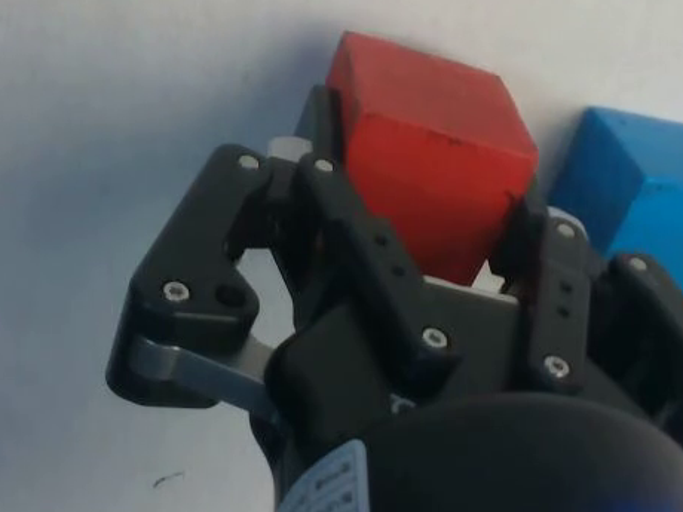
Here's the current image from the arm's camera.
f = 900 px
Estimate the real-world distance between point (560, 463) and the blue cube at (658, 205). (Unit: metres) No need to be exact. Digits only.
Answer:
0.17
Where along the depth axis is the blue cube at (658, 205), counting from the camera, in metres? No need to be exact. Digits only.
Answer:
0.27
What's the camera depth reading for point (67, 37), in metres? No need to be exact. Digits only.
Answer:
0.27
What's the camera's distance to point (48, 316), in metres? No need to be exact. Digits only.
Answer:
0.33
